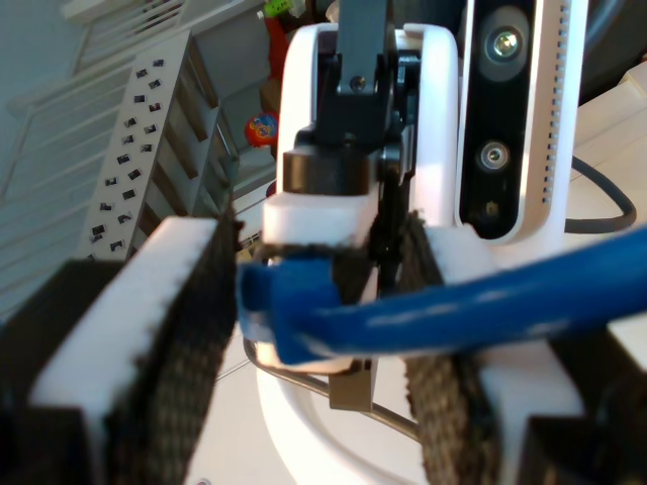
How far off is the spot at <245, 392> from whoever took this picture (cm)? 135.5 cm
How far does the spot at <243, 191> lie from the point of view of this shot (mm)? 4828 mm
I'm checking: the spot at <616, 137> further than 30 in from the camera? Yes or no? Yes
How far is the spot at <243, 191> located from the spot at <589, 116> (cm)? 333.7 cm
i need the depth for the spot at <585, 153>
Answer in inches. 70.2 in
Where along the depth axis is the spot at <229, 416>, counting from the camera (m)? 1.341 m
